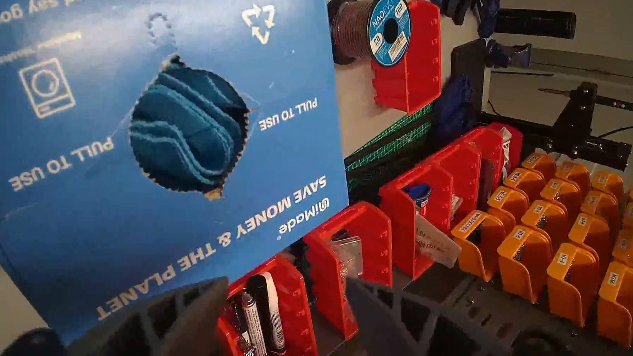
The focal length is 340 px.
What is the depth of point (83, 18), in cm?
11.3
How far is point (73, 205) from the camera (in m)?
0.13
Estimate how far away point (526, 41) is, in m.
1.96
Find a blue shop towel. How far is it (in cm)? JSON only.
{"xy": [188, 130], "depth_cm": 15.0}
